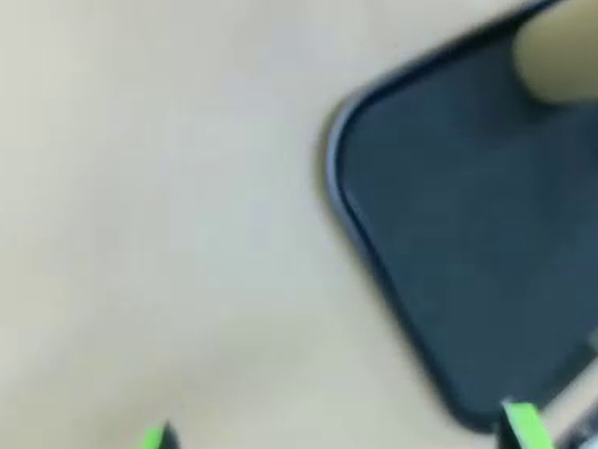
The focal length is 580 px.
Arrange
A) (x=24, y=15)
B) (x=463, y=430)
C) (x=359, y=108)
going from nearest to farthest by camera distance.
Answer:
1. (x=24, y=15)
2. (x=359, y=108)
3. (x=463, y=430)

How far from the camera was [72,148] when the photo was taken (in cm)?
30.8

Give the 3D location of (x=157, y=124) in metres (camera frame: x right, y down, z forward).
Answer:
(-0.081, -0.057, 0.323)

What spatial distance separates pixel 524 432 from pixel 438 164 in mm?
274

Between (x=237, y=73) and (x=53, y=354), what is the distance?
0.196 meters

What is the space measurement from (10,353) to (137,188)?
0.396 feet

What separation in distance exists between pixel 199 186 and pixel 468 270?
187 mm

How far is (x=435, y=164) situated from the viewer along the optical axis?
1.219ft

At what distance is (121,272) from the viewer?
0.317 meters

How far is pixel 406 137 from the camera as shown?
0.365m

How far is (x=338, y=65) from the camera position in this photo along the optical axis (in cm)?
35.5

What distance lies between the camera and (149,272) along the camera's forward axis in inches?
12.68

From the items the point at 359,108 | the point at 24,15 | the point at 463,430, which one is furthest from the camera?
the point at 463,430

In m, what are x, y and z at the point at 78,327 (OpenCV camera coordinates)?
(-0.125, 0.058, 0.310)

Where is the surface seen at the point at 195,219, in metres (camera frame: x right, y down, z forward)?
(-0.059, -0.003, 0.330)

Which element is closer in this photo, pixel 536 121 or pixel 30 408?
pixel 30 408

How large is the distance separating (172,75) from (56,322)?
0.157 metres

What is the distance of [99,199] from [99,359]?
0.091 m

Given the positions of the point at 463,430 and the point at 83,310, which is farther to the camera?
the point at 463,430

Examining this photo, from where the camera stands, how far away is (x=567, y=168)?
40.8 centimetres

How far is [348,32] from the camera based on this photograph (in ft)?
1.169

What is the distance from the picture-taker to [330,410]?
1.166 feet

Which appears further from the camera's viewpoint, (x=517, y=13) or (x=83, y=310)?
(x=517, y=13)
